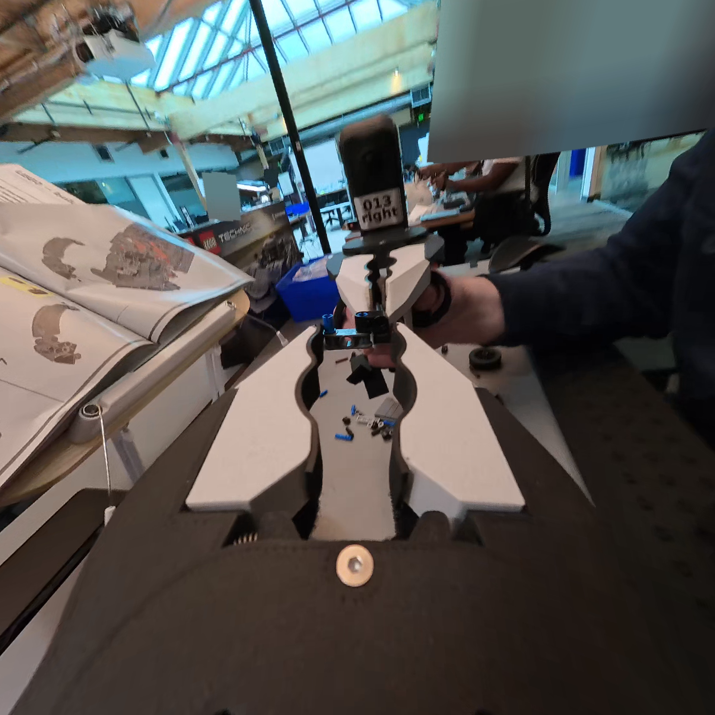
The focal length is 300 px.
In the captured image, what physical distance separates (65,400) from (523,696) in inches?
11.07

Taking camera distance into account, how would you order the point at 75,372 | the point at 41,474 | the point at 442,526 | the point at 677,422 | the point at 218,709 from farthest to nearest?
the point at 677,422, the point at 75,372, the point at 41,474, the point at 442,526, the point at 218,709

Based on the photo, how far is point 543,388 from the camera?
364 millimetres

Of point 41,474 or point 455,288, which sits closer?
point 41,474

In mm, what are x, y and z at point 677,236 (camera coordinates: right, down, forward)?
(301, -114, 282)

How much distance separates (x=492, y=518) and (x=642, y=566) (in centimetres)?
23.8

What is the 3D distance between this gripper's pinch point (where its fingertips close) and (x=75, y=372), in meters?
0.217

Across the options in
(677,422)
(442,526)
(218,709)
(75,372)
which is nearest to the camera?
(218,709)

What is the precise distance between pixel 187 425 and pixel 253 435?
494 mm

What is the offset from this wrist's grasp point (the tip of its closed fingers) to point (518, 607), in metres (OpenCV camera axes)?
(0.024, 0.053, -0.107)

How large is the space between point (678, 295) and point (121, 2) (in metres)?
5.766

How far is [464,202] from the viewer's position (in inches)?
73.98

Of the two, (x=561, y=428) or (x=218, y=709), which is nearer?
(x=218, y=709)

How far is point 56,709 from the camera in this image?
3.8 cm

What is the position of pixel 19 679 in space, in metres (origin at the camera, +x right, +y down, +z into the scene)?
(-0.275, 0.262, 0.244)

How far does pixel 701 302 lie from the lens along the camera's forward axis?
0.245 m

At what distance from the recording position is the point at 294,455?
72 millimetres

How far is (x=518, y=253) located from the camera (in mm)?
524

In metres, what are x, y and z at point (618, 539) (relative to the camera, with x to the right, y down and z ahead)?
(0.187, 0.131, 0.215)

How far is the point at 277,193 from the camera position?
3.303 metres

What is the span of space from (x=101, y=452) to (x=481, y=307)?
60.6 cm

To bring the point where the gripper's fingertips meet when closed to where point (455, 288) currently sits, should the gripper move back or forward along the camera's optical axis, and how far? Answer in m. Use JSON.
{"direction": "forward", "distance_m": 0.143}

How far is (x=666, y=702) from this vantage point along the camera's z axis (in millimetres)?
40

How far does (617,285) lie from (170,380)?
0.482m

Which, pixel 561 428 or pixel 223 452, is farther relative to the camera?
pixel 561 428

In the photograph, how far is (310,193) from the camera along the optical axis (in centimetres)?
159.4

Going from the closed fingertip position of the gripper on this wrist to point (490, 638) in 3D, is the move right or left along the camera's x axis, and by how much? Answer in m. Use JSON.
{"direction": "right", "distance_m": 0.018}
